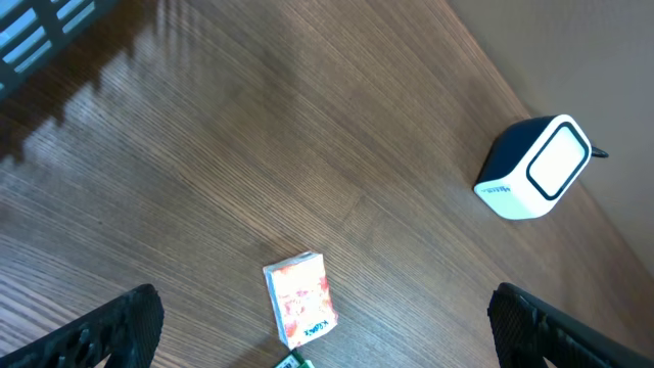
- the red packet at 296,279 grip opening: 0.052 meters
